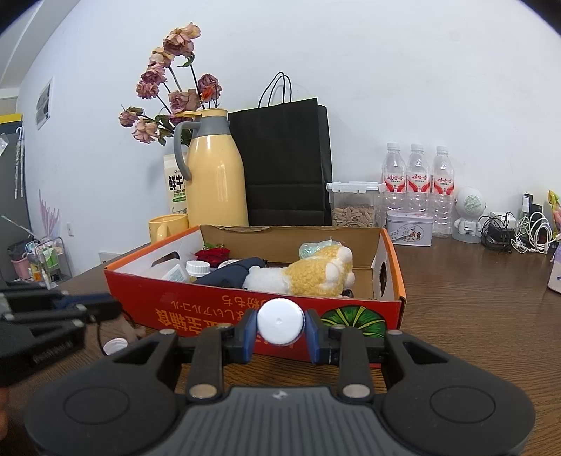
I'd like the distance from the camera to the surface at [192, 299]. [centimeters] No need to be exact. 23cm
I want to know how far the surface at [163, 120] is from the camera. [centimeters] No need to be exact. 64cm
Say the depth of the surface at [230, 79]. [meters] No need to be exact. 0.67m
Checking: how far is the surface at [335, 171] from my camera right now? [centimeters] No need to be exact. 66cm
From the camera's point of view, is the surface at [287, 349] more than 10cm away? yes
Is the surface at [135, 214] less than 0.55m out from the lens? no
